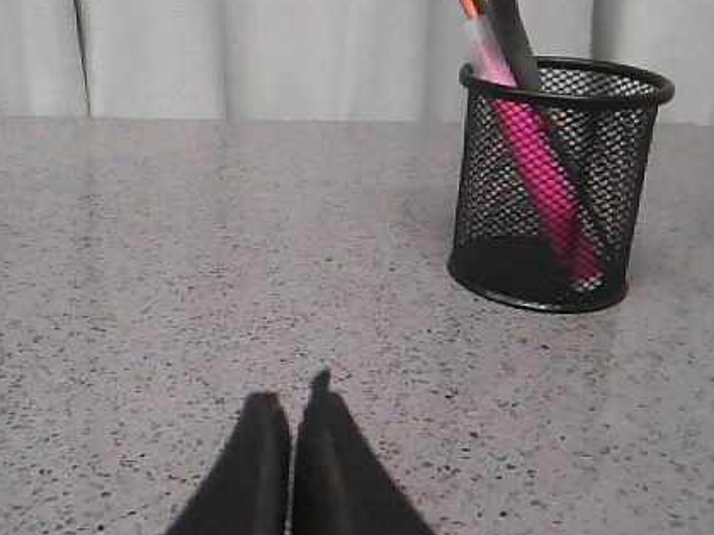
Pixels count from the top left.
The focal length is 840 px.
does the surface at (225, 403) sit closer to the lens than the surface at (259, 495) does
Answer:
No
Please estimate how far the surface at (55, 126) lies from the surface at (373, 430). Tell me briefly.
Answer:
Somewhere around 16.5 inches.
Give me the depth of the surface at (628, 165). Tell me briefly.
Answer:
Depth: 14.0 inches.
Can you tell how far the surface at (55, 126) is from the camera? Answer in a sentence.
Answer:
It's roughly 23.7 inches from the lens.
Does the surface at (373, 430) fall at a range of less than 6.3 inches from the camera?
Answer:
No
